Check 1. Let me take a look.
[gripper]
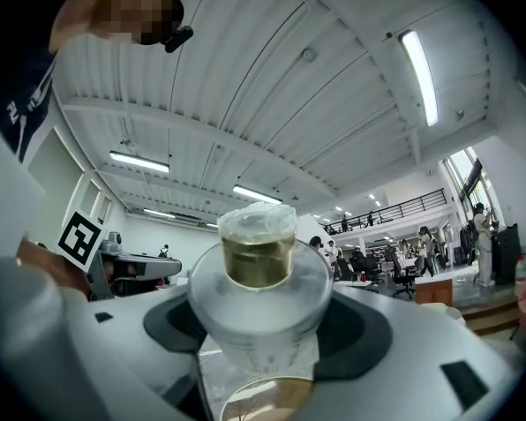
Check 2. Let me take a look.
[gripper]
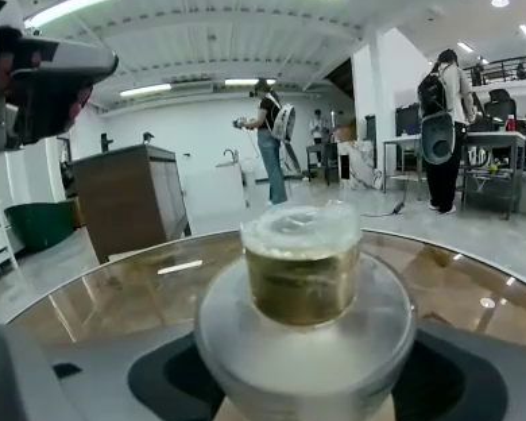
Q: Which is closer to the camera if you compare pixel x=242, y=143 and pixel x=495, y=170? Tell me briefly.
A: Pretty sure it's pixel x=495, y=170.
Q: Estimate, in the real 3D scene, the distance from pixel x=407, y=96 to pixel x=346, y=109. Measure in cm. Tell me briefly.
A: Around 214 centimetres, point to point.
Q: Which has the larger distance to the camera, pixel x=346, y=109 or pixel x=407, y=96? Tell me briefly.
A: Pixel x=346, y=109 is deeper.
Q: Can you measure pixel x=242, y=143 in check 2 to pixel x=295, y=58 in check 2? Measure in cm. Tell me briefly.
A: ~257 centimetres
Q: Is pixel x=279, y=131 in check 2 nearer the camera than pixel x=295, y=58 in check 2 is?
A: Yes.
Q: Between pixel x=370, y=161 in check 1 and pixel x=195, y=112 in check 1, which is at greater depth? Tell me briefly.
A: Pixel x=370, y=161 in check 1 sits farther back.
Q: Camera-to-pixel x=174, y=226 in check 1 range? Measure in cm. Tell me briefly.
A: About 496 centimetres.
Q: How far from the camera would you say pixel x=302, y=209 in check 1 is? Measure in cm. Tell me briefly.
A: 392 centimetres or so.
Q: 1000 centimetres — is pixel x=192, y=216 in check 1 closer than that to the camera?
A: Yes.
